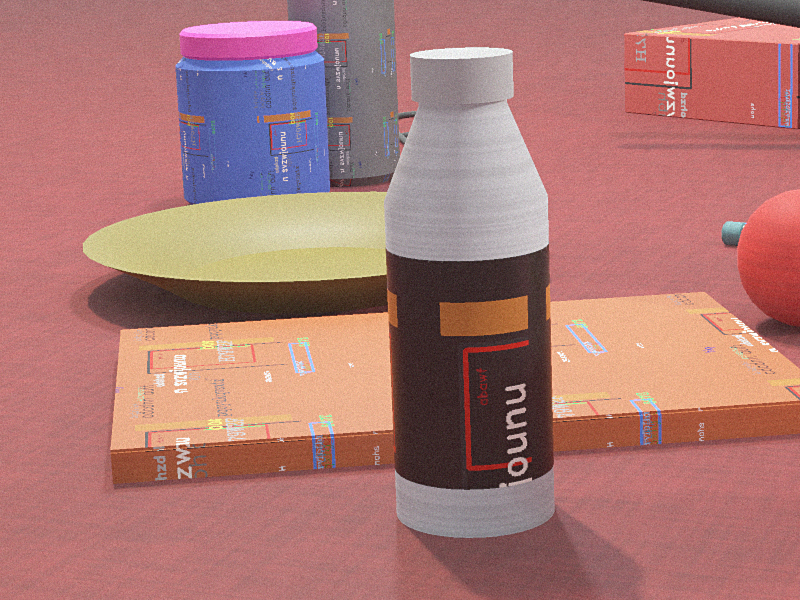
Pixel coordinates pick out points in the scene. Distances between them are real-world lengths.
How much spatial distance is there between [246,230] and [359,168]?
0.633 feet

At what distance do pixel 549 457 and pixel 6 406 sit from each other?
244mm

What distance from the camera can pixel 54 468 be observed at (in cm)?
66.2

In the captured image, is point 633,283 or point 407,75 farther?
point 407,75

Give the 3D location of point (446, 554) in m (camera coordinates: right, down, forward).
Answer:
(0.013, 0.074, 0.567)

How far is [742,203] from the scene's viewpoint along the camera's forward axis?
3.554 ft

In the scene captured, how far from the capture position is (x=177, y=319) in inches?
34.09

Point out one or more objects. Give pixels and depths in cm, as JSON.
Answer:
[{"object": "book", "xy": [345, 395], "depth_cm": 69.4}, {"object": "jar", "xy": [251, 111], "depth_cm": 108.7}]

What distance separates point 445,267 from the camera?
56.2 centimetres

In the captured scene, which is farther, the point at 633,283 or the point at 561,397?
the point at 633,283

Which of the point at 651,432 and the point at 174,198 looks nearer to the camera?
the point at 651,432

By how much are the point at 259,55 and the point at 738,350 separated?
0.43 m

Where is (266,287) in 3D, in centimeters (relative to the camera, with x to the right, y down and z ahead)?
(-5.7, -0.5, 83.1)

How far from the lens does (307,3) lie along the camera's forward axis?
45.70 inches

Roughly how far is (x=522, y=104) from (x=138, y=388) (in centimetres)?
85.2

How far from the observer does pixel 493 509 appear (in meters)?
0.58

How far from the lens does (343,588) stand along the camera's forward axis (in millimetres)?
544

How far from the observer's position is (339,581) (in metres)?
0.55
